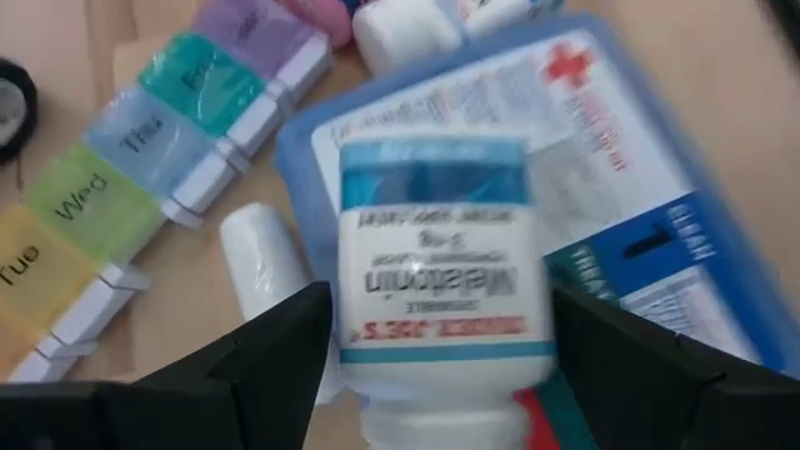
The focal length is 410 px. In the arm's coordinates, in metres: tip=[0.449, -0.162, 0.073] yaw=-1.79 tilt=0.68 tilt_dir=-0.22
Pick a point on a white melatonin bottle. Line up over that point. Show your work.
White melatonin bottle: at (438, 268)
Where the gripper would land: (440, 299)
Error right in the image ≈ -0.003 m
Error up in the image ≈ 0.002 m
Image right, in the arm's axes = (cos(yaw), sin(yaw)) = (cos(-1.79), sin(-1.79)) = (-0.217, -0.976)
Image up, in the arm's axes = (-sin(yaw), cos(yaw)) = (0.976, -0.217)
Move = error right × image right + error up × image up = -0.003 × (-0.217, -0.976) + 0.002 × (0.976, -0.217) = (0.003, 0.002) m
Target = tip + move = (0.449, -0.162) + (0.003, 0.002) = (0.452, -0.160) m
Length of the move = √(0.003² + 0.002²) = 0.004 m
Lined up to begin with (within 0.02 m)? 0.004 < 0.02, so yes
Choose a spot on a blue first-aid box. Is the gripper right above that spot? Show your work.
Blue first-aid box: at (650, 213)
Where the gripper would land: (440, 299)
Error right in the image ≈ 0.070 m
Error up in the image ≈ 0.030 m
Image right, in the arm's axes = (cos(yaw), sin(yaw)) = (cos(-1.79), sin(-1.79)) = (-0.217, -0.976)
Image up, in the arm's axes = (-sin(yaw), cos(yaw)) = (0.976, -0.217)
Move = error right × image right + error up × image up = 0.070 × (-0.217, -0.976) + 0.030 × (0.976, -0.217) = (0.014, -0.075) m
Target = tip + move = (0.449, -0.162) + (0.014, -0.075) = (0.463, -0.237) m
Length of the move = √(0.014² + (-0.075)²) = 0.076 m
Lined up (within 0.02 m)? 0.076 ≥ 0.02, so no
